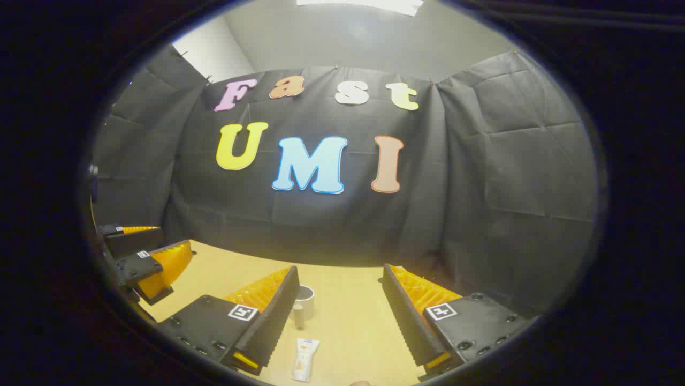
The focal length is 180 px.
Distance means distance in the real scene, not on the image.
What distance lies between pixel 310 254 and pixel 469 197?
0.862 meters

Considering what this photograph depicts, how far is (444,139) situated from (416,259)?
84.5cm

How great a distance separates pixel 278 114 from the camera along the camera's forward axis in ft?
2.738

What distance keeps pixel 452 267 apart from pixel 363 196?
2.050 feet

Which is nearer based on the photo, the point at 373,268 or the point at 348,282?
the point at 348,282

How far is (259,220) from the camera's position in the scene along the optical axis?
0.758 m

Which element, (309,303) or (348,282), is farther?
(348,282)

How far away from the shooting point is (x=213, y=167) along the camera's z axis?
74.1 cm

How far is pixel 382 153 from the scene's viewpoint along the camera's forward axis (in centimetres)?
86.9

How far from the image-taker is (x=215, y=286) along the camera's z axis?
0.361 m

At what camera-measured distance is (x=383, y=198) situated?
0.853 meters

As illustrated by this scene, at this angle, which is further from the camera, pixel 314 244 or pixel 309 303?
pixel 314 244

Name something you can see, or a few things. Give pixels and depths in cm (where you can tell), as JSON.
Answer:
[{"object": "toothpaste", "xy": [305, 359]}, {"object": "cup", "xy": [303, 302], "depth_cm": 31.5}]

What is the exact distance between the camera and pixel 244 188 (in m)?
0.763

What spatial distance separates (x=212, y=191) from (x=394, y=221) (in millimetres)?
999

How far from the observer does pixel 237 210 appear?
29.38 inches

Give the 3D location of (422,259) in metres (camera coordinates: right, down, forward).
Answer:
(0.456, 0.406, 0.857)

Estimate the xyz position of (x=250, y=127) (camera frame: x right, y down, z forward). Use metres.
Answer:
(-0.530, -0.451, 0.798)
